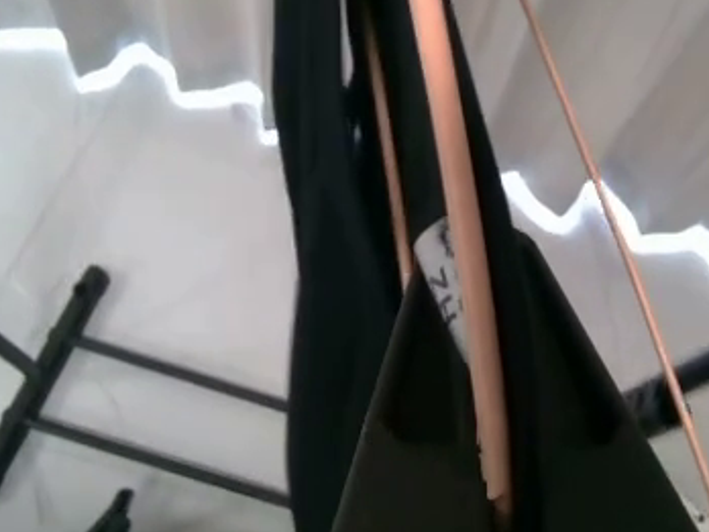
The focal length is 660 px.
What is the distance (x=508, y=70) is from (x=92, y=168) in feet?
2.60

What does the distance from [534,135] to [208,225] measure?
24.30 inches

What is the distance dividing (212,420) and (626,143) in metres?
0.83

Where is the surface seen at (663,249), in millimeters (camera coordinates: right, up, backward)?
(625, 33, -1292)

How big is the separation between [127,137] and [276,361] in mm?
529

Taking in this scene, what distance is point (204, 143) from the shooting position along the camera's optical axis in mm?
1328

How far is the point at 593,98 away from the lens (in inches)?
39.24

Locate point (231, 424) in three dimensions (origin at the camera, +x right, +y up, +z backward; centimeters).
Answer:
(-20.4, -26.6, -114.5)

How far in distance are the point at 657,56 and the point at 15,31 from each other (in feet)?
3.87

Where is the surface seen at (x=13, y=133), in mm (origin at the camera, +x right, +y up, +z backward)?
(-637, 250, -1303)

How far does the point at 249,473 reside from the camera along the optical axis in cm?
111.7

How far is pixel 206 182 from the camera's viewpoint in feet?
4.26

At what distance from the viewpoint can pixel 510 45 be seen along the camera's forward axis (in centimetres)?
96.6

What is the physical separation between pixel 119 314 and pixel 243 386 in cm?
25.2

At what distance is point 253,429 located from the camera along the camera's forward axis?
114.4 centimetres

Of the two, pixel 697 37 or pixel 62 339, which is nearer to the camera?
pixel 697 37

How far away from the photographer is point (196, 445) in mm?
1129

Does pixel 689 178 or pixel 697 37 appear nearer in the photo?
pixel 697 37

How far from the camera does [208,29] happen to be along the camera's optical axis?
3.904ft

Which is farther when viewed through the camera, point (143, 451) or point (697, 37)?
point (143, 451)

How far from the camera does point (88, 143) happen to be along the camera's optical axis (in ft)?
4.30
